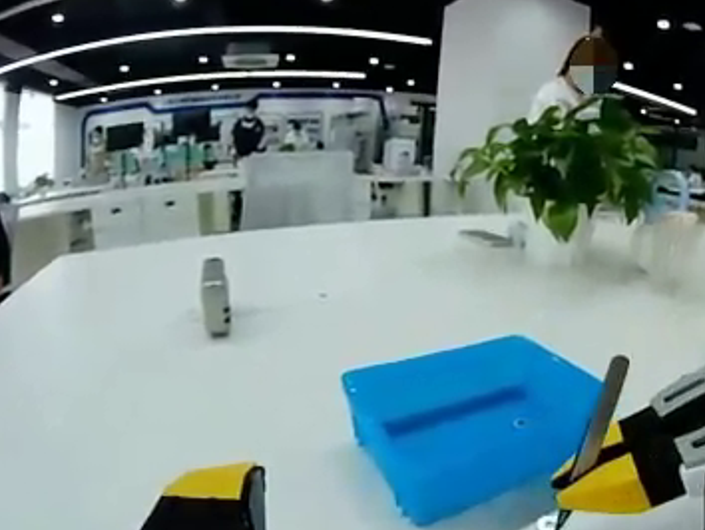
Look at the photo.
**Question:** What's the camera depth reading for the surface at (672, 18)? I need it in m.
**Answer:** 2.45

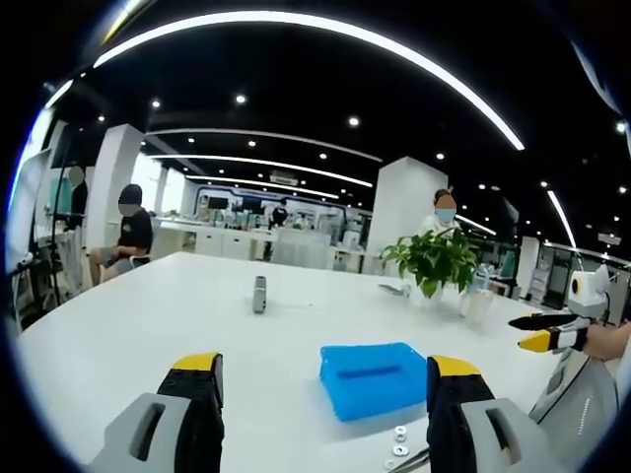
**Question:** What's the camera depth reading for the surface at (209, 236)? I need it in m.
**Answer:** 2.28

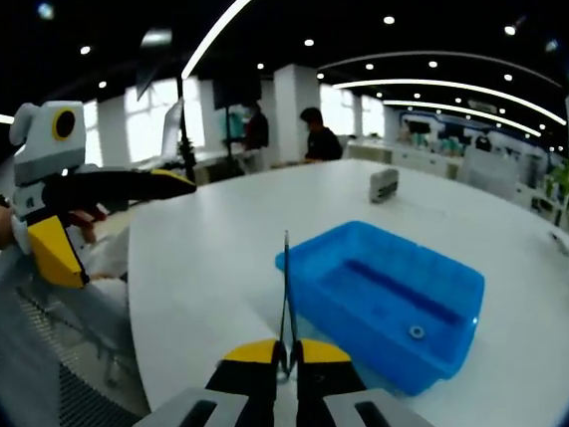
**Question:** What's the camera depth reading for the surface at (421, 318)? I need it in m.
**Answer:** 0.15

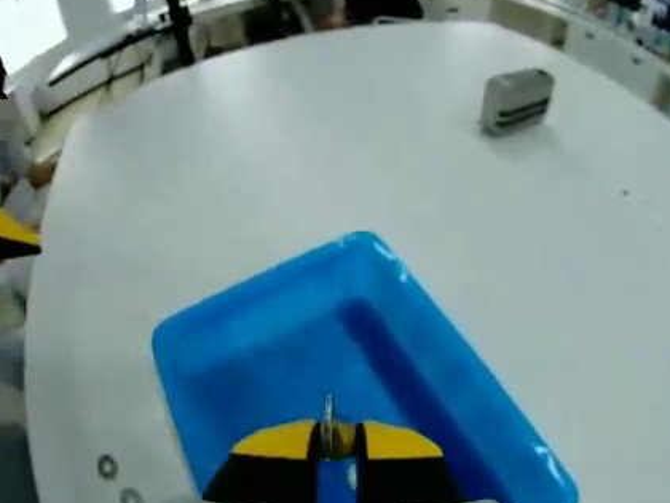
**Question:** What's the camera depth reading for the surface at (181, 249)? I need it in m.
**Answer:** 0.25

